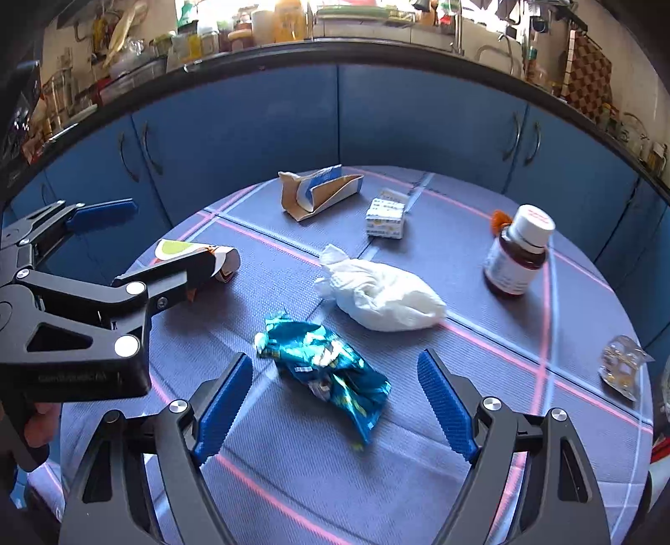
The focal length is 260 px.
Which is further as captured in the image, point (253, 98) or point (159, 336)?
point (253, 98)

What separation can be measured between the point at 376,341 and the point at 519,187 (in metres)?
0.56

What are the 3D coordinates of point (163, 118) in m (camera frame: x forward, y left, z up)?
(0.300, 0.295, 0.289)

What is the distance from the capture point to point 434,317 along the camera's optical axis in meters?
0.15

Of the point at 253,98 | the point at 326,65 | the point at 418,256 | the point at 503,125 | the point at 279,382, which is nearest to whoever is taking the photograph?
the point at 279,382

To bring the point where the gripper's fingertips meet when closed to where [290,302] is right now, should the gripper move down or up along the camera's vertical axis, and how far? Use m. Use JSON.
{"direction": "up", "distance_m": 0.024}

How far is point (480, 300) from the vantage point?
0.17 meters

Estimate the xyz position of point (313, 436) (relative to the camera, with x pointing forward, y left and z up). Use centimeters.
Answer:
(12.0, 1.1, -8.1)

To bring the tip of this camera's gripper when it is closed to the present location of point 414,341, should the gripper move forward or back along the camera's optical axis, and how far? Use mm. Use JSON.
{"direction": "forward", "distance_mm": 27}

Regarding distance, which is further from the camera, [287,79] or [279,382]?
[287,79]

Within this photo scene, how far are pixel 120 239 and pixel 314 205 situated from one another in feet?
1.82

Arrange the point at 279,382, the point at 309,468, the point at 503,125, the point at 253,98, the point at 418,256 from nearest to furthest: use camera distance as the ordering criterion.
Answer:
the point at 309,468 < the point at 279,382 < the point at 418,256 < the point at 253,98 < the point at 503,125

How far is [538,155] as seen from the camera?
37.9 cm

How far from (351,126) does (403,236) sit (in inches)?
10.36

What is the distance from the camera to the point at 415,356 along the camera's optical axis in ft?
0.49

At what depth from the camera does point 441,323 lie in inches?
6.47

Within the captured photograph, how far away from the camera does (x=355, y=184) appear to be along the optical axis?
252 millimetres

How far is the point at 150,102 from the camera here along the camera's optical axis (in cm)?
27.1

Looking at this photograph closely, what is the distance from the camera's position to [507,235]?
154 mm

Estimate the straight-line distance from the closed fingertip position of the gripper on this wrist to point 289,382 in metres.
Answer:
0.04

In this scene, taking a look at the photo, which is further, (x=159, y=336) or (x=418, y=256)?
(x=418, y=256)

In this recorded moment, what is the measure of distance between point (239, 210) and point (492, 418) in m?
0.27

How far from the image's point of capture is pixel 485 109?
323 mm

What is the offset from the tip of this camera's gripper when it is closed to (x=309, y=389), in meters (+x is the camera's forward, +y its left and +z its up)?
(0.009, 0.016, -0.023)

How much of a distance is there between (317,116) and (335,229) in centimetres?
25.3

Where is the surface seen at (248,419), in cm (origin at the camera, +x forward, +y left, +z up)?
(12.5, 4.9, -7.6)

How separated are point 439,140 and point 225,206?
0.38m
